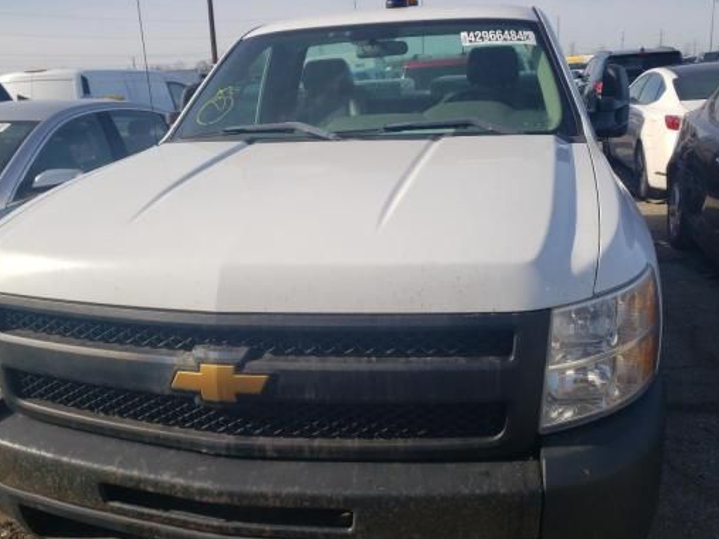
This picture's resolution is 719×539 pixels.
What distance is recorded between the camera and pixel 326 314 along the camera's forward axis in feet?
5.50

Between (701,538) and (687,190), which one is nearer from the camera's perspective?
(701,538)

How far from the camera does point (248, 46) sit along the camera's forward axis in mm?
3639

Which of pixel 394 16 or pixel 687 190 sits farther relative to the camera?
pixel 687 190

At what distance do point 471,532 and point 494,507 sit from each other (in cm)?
9

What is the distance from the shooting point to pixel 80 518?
6.23 ft

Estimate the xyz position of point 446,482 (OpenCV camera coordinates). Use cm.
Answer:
(21, 51, 168)

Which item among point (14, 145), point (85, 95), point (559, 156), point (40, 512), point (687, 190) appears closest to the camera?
point (40, 512)

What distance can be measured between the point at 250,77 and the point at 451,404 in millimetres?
2352

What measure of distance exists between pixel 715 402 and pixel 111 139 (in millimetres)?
4418

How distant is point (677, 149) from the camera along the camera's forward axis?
6147 mm

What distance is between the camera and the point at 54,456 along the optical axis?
188 centimetres

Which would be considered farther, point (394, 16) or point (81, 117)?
point (81, 117)

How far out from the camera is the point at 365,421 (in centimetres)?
176

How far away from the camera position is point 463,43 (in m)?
3.34

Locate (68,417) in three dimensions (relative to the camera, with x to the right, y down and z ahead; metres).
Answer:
(-0.83, 0.42, 1.96)

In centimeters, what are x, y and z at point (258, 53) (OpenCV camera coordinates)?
(-53, -113, 359)

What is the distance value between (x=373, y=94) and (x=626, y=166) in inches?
291

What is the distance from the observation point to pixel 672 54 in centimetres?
1214

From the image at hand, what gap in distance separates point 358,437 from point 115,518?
69 cm

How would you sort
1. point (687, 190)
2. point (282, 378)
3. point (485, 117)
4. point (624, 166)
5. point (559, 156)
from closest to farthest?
point (282, 378)
point (559, 156)
point (485, 117)
point (687, 190)
point (624, 166)

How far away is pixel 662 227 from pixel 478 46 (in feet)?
15.2

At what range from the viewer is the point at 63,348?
1.89 m
